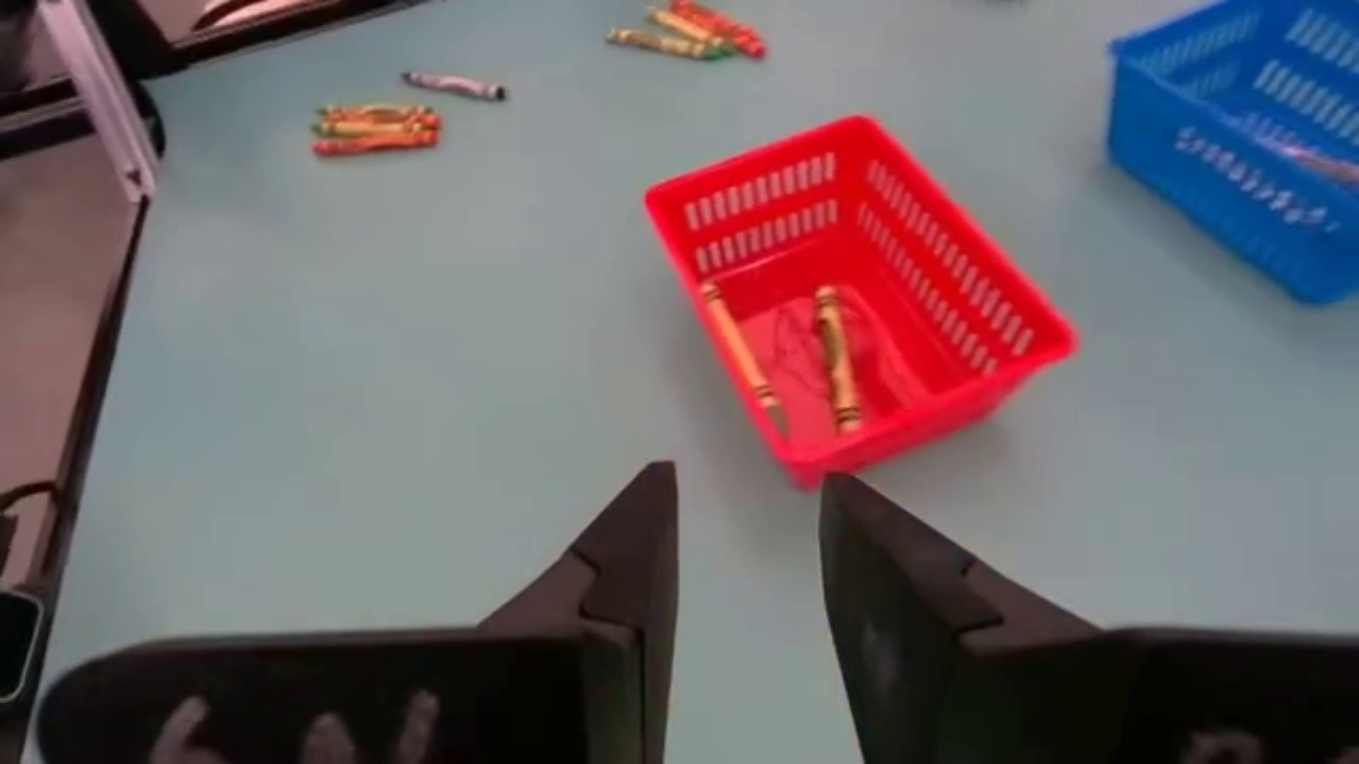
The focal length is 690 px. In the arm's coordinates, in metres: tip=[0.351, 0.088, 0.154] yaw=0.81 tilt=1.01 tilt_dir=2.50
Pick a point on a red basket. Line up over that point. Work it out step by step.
Red basket: pixel (933, 319)
Where the gripper would land: (805, 715)
Gap right in the picture ≈ 0.072 m
Gap up in the picture ≈ 0.157 m
Picture right, in the arm's axes = (cos(yaw), sin(yaw)) = (cos(0.81), sin(0.81)) = (0.689, 0.724)
Picture up, in the arm's axes = (-sin(yaw), cos(yaw)) = (-0.724, 0.689)
Move = gap right * picture right + gap up * picture up = 0.072 * (0.689, 0.724) + 0.157 * (-0.724, 0.689) = (-0.064, 0.160) m
Goal = tip + move = (0.351, 0.088) + (-0.064, 0.160) = (0.287, 0.248) m
Distance to move = sqrt((-0.064)^2 + 0.160^2) = 0.172 m
Lined up already (within 0.02 m)? 0.172 >= 0.02, so no
